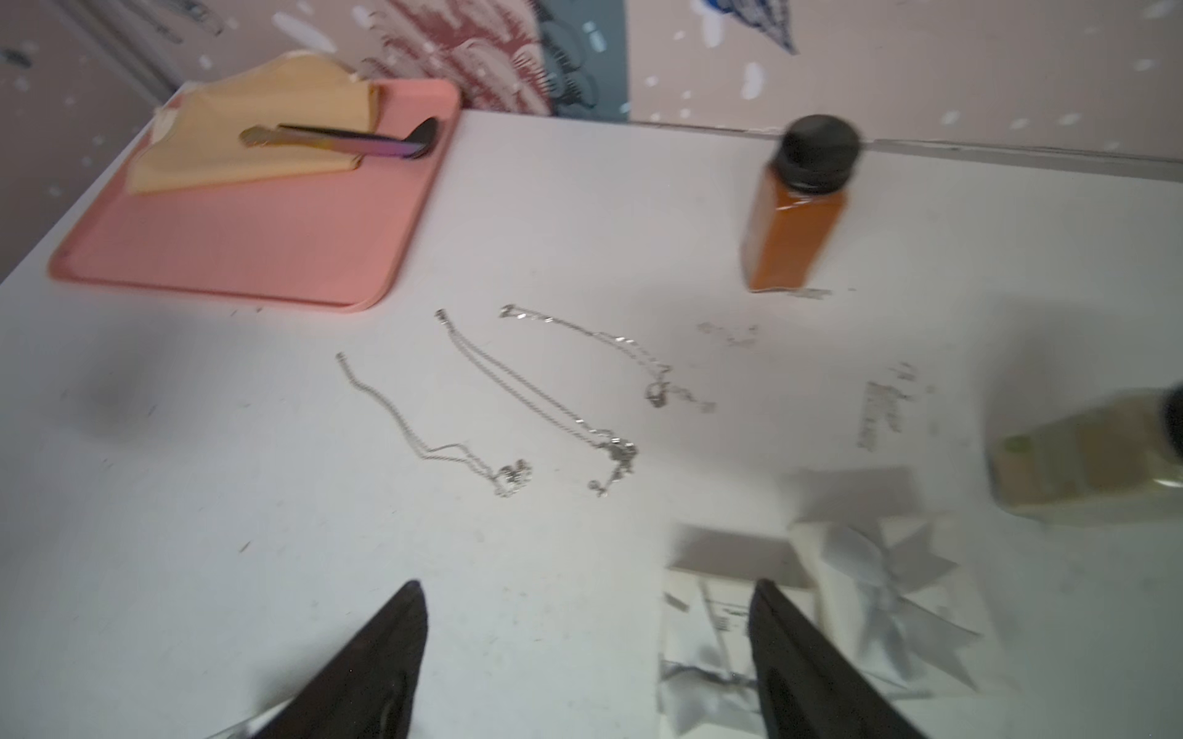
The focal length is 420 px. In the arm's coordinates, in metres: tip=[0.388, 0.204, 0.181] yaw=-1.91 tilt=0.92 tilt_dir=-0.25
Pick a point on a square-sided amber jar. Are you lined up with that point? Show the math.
Square-sided amber jar: at (794, 236)
Spot straight below the gripper: (623, 591)
Gap right in the picture ~ 0.113 m
Gap up in the picture ~ 0.182 m
Picture right, in the arm's axes = (cos(yaw), sin(yaw)) = (cos(-1.91), sin(-1.91)) = (-0.333, -0.943)
Picture up, in the arm's axes = (-sin(yaw), cos(yaw)) = (0.943, -0.333)
Move = gap right * picture right + gap up * picture up = 0.113 * (-0.333, -0.943) + 0.182 * (0.943, -0.333) = (0.134, -0.167) m
Goal = tip + move = (0.388, 0.204) + (0.134, -0.167) = (0.522, 0.037) m
Length of the move = sqrt(0.134**2 + (-0.167)**2) = 0.214 m
Lined up (within 0.02 m)? 0.214 >= 0.02, so no
